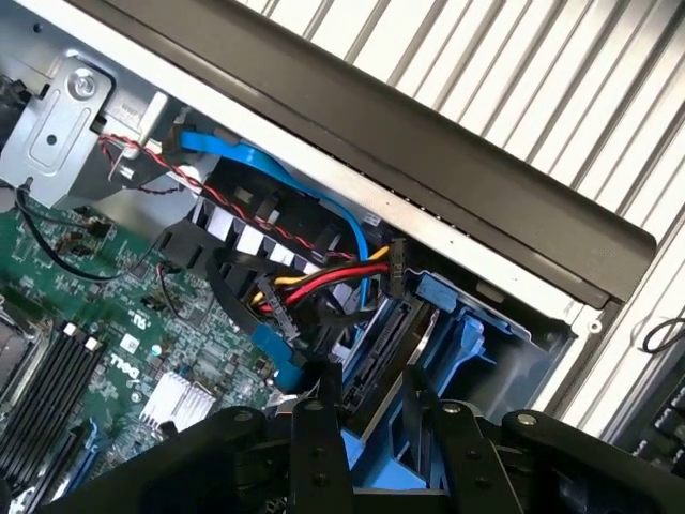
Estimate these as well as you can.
**Depth reading at the point at <396, 126>? No need to be exact.**
16 cm.

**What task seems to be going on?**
Working on a computer's internal parts

**Work out how far the spot near <383, 348> is from the camera's viewpoint. No need to be exact.**
18 cm.

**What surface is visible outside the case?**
A light, ribbed surface with parallel grooves is visible outside the case.

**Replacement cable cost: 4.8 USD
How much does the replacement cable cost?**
4.8 USD

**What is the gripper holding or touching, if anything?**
The black gripper is positioned at a blue plastic part inside the computer case, but it isn't clear whether it is touching it.

